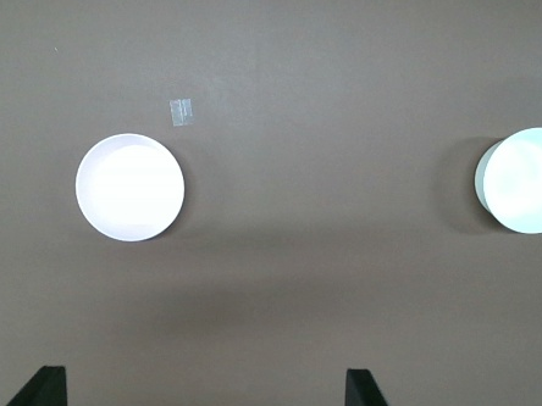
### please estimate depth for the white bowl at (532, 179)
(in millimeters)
579 millimeters

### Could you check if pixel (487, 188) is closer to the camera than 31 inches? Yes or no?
Yes

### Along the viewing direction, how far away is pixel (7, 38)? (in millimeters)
525 millimeters

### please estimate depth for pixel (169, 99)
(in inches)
21.6 inches

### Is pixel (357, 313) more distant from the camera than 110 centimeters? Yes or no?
No

